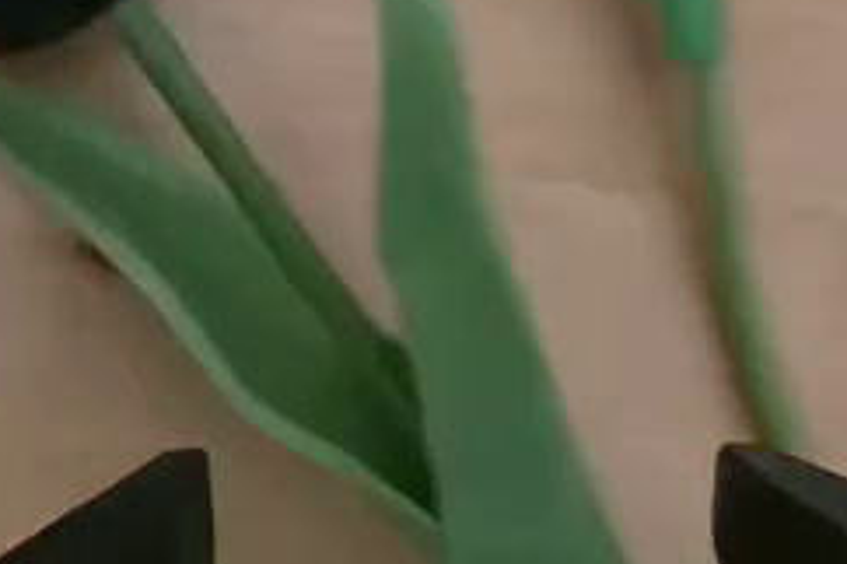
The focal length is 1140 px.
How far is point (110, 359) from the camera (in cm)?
12.2
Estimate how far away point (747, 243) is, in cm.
14.2
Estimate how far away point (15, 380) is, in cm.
11.9
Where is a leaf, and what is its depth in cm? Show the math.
Pixel: (159, 222)
Edges: (34, 91), (419, 503)
Apparent size = √((419 - 34)² + (503 - 91)²) = 564 px
Actual size ≈ 6.1 cm
Depth = focal length · actual size / apparent size = 1140 · 6.1 / 564 = 12.3 cm
